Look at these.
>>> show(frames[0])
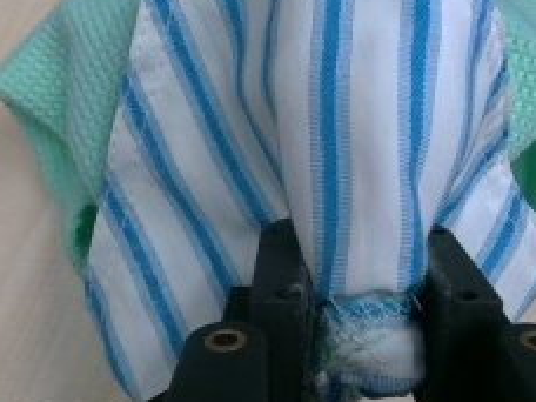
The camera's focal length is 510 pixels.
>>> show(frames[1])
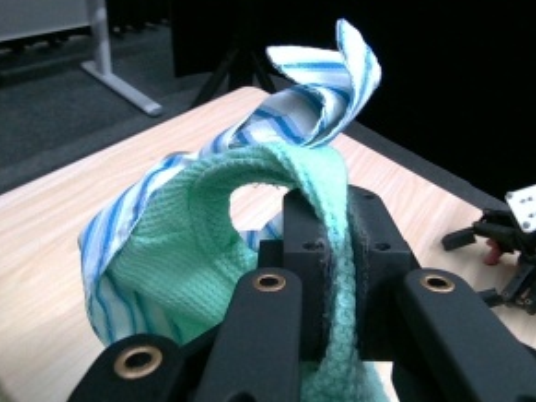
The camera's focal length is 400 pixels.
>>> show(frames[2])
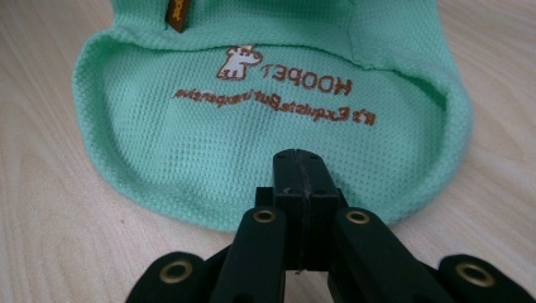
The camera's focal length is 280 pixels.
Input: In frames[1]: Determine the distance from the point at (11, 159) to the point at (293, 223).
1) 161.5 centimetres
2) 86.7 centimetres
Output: 1
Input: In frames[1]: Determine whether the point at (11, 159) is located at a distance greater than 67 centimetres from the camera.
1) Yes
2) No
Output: 1
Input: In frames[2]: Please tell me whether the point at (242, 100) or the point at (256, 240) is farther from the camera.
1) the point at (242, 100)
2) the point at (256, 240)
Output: 1
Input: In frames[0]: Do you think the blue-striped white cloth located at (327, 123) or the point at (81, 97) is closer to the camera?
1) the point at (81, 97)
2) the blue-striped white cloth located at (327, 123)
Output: 2
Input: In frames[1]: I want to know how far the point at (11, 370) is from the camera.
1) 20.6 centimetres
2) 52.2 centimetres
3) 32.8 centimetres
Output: 3
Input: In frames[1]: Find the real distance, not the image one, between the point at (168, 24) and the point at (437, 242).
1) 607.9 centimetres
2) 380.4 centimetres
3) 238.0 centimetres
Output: 3
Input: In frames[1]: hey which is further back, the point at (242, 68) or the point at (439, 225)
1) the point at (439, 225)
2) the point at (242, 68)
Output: 2
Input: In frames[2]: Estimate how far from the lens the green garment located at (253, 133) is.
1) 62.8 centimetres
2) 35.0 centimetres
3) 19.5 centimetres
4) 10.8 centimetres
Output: 4
